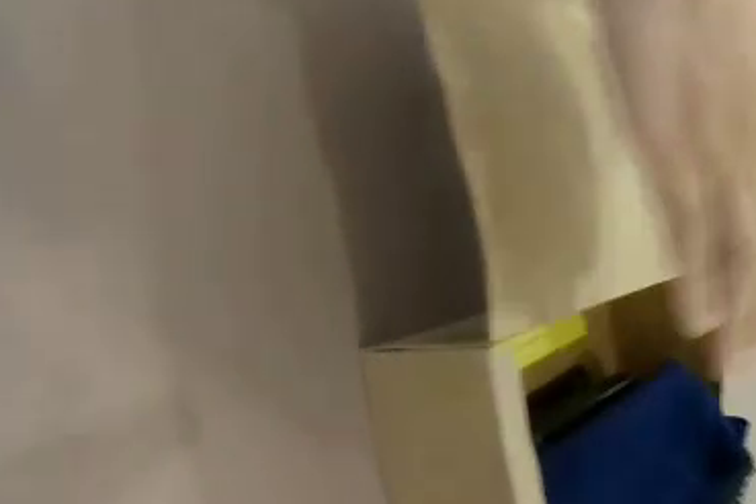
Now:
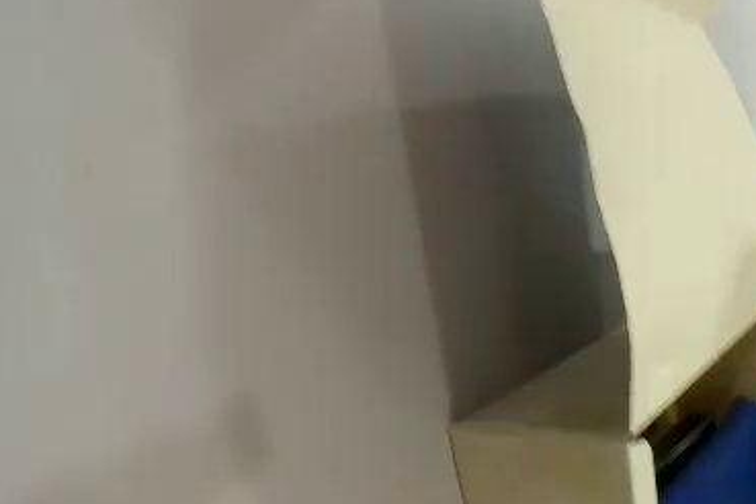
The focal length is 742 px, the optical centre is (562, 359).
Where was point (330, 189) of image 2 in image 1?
[255, 141]
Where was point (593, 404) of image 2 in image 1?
[478, 329]
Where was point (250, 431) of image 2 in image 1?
[172, 320]
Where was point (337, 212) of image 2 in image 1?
[260, 159]
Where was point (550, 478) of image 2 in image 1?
[433, 388]
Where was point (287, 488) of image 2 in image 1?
[201, 372]
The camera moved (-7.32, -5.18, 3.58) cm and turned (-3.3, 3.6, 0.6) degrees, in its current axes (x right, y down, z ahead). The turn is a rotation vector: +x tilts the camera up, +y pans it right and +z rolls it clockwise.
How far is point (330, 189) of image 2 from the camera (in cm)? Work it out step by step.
Match in image 1: (255, 141)
Lens distortion: too large to triangulate
Depth by eye ≈ 24.9 cm
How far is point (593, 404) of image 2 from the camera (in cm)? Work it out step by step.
Match in image 1: (478, 329)
Lens distortion: small
Without the rotation = (478, 329) rotated by (3.3, -3.6, -0.6) degrees = (429, 287)
Disparity in x = 429 - 593 = -164 px
Pixels from centre = 429 - 562 = -133 px
Depth = (focal length · move right - pixels from centre · move ahead) / disparity = (742 · (-7.32) - (-133) · 3.58) / (-164) = (-5431.44 - (-476.14)) / (-164) = -4955.3 / (-164) = 30.2 cm
